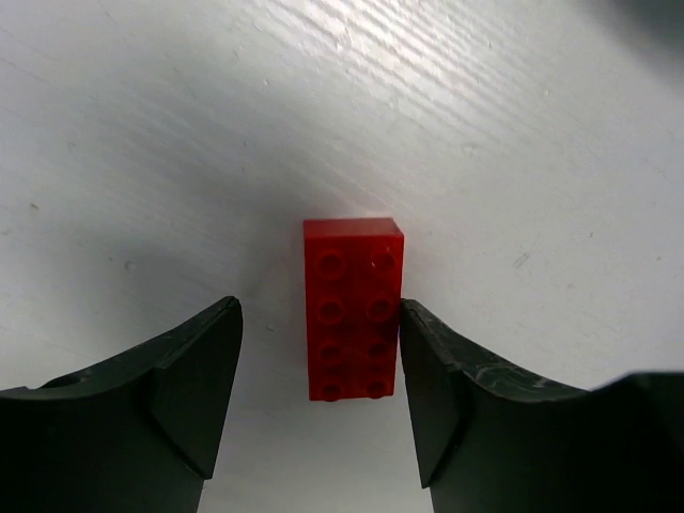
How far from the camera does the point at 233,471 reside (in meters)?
0.19

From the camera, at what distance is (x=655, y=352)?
0.599 feet

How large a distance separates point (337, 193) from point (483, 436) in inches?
3.76

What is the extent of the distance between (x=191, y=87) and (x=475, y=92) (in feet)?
0.29

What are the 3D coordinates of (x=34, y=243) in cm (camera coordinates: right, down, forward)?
(-10.1, -0.6, 14.0)

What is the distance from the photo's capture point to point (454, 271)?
0.520ft

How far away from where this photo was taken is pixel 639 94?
0.14 m

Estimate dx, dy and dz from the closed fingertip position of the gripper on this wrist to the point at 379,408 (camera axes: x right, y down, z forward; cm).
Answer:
(2.5, 4.7, 3.1)

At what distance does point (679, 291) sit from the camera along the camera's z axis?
17.1 centimetres

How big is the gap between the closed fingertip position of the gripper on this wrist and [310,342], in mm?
13

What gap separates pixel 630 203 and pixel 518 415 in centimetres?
14.0

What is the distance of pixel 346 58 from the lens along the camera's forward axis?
12.7 cm

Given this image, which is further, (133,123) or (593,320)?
(593,320)

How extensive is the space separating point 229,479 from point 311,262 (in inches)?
4.72

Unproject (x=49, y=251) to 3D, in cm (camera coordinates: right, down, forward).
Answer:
(-9.7, -0.3, 14.1)

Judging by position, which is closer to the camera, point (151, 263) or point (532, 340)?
point (151, 263)

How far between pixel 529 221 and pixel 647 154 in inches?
1.82

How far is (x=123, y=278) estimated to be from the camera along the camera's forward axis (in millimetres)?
147

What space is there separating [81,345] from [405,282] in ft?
0.41

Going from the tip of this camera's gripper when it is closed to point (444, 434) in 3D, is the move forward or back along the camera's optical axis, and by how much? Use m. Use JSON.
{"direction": "back", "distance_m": 0.063}

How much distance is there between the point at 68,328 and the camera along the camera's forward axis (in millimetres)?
153

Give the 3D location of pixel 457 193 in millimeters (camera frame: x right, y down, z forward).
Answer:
(43, -23, 147)

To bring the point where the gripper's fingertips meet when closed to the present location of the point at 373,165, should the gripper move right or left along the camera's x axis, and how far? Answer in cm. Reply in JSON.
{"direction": "right", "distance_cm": 1.9}

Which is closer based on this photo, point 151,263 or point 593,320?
point 151,263

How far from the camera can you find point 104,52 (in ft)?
0.40
